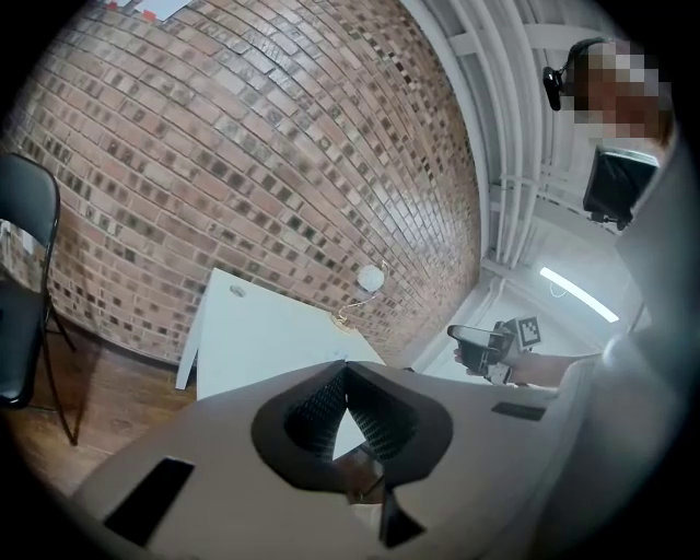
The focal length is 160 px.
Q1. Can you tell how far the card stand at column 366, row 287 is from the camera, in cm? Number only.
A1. 81.4

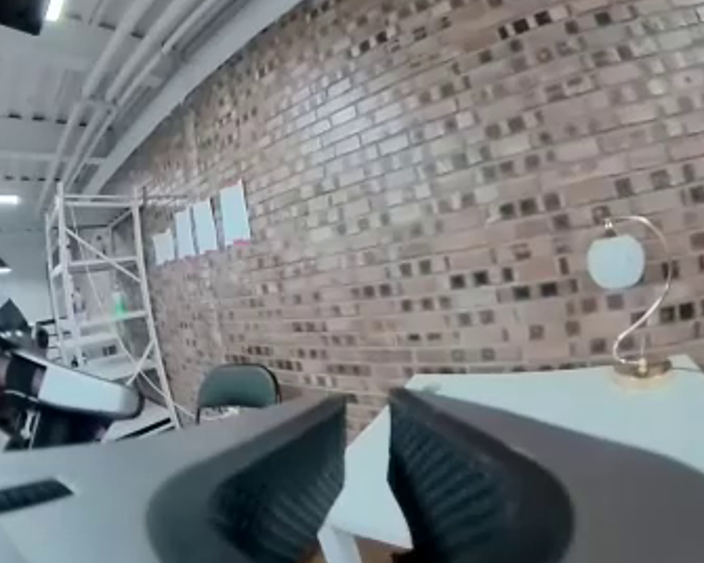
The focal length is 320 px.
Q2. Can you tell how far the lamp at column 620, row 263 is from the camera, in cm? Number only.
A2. 58.5

